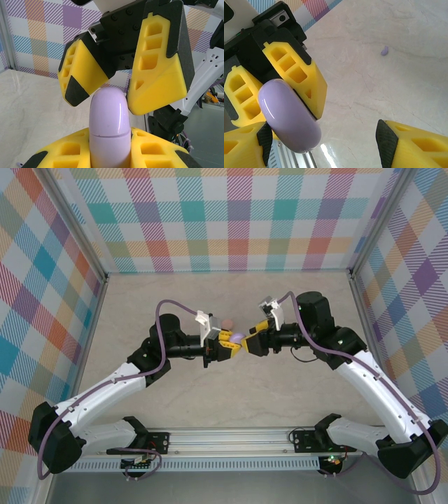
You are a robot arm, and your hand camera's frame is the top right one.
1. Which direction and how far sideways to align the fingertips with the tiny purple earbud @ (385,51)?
right 18.0 cm
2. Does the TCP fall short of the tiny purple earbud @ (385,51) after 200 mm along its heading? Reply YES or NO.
YES
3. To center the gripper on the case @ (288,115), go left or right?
left
